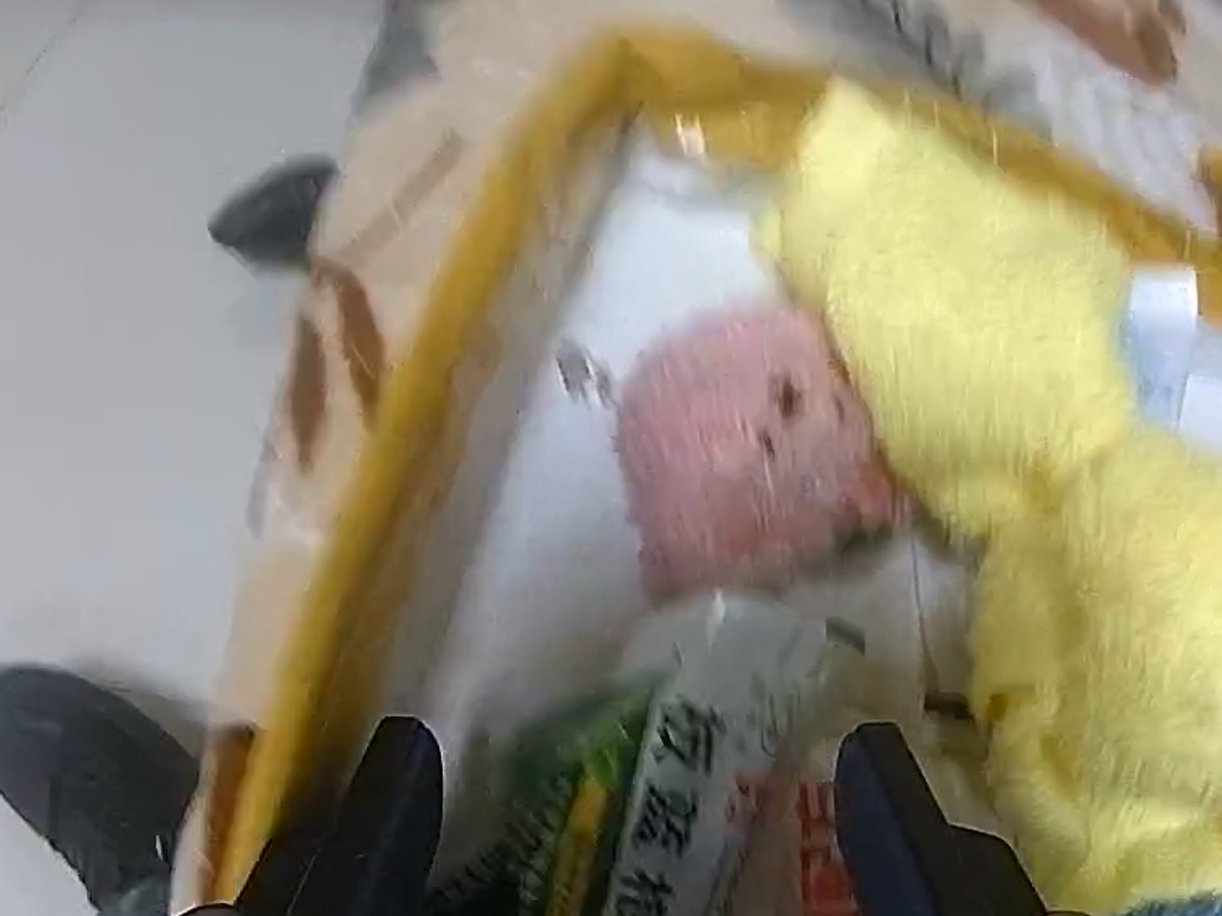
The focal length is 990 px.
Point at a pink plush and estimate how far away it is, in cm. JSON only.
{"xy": [744, 458], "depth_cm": 15.1}
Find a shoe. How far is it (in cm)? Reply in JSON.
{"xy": [84, 779], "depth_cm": 44.5}
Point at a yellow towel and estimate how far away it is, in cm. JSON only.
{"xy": [1179, 618], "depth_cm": 10.8}
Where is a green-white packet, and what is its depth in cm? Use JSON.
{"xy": [631, 892], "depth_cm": 11.5}
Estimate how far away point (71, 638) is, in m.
0.557
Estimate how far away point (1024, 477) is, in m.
0.133
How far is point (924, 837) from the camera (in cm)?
9.1
